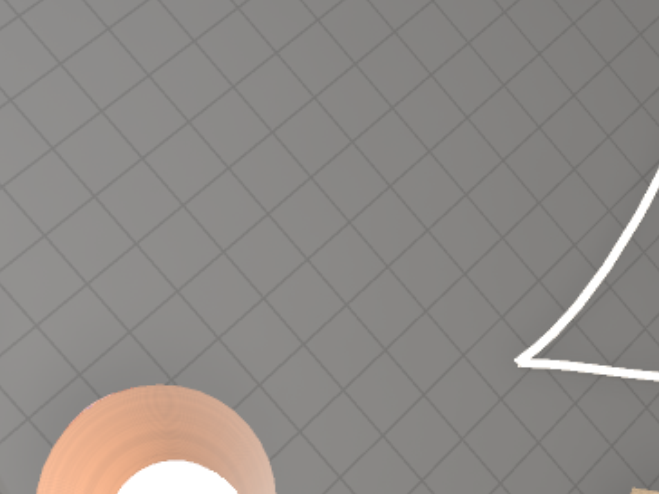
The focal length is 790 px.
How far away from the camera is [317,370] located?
353 millimetres

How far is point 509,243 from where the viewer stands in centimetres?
39.2

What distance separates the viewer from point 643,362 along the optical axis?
401 mm

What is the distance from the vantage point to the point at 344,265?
36.6 centimetres

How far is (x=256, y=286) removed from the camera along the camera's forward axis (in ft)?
1.153

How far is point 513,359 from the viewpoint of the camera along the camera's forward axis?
381 millimetres

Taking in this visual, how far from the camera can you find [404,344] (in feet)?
1.203
